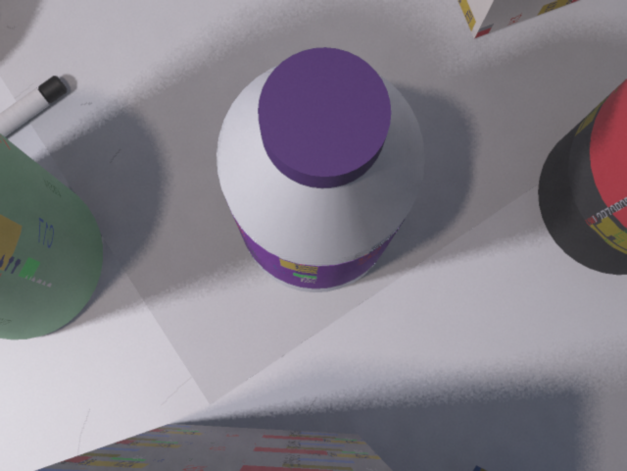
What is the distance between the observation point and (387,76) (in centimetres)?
34.9

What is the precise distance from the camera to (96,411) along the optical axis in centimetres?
32.8

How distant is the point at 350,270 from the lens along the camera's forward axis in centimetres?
28.0

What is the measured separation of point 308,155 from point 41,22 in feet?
0.630

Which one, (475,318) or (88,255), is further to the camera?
(475,318)

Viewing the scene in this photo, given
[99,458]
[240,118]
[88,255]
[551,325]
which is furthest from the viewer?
[551,325]

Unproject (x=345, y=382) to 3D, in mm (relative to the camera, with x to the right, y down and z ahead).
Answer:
(12, 53, 331)

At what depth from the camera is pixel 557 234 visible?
332mm

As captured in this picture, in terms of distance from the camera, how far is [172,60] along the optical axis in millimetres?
349

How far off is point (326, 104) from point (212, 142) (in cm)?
14.6

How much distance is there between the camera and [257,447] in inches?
9.51

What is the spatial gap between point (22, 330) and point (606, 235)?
19.3 cm

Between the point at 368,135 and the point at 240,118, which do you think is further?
the point at 240,118

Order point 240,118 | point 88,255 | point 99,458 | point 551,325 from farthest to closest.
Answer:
point 551,325 → point 88,255 → point 240,118 → point 99,458

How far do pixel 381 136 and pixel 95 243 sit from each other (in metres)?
0.150

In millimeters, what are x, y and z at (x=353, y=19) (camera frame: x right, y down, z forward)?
(15, -84, 352)

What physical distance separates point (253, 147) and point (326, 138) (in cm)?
2.9

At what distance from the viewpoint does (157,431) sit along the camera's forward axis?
28.4 centimetres

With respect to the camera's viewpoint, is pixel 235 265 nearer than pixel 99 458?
No

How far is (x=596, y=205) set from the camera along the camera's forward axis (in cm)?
28.5

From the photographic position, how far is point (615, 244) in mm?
295

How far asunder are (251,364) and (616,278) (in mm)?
139

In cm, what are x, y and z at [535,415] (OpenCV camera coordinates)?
(8.1, 6.5, 33.0)
